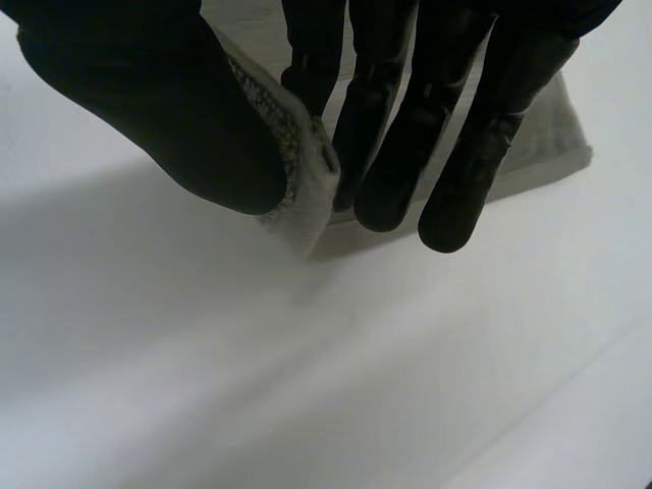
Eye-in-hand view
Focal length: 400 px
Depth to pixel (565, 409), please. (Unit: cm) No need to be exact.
32 cm.
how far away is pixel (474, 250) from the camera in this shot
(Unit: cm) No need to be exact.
30 cm.
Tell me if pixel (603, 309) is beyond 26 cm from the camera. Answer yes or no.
Yes.
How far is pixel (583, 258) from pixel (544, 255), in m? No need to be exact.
0.05 m.
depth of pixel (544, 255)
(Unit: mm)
327 mm.
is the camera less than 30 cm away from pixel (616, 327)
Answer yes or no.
No.
